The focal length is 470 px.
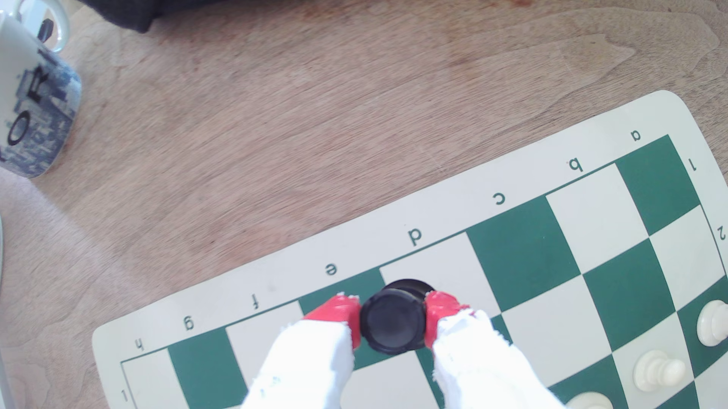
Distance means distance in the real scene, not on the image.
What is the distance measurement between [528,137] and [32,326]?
32.9cm

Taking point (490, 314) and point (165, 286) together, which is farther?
point (165, 286)

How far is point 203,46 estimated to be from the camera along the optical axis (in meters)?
0.238

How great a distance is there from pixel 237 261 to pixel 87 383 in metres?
0.137

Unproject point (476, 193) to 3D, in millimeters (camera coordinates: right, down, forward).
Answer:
(39, -9, 192)

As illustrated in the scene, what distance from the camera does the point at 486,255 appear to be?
7.30 inches

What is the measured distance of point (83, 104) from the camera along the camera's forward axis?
0.252 m

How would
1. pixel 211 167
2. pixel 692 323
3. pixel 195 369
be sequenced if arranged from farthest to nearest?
pixel 211 167 > pixel 195 369 > pixel 692 323

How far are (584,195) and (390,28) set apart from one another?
123 millimetres

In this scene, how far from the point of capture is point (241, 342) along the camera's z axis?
0.194m

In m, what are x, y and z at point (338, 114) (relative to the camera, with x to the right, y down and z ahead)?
(-0.020, -0.046, 0.211)

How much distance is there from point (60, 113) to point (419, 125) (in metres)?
0.235

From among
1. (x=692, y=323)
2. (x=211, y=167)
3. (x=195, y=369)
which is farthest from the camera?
(x=211, y=167)

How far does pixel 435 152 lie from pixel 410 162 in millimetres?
12

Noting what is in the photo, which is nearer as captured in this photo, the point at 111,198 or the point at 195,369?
the point at 195,369

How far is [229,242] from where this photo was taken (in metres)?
0.206

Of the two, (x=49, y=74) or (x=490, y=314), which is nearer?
(x=490, y=314)

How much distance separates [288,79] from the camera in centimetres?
22.1

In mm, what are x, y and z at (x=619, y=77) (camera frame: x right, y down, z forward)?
(117, -67, 193)

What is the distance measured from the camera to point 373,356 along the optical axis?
18.4cm

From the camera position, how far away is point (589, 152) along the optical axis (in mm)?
187

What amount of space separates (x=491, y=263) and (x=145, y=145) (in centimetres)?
19.1

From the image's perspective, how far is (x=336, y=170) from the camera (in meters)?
0.205
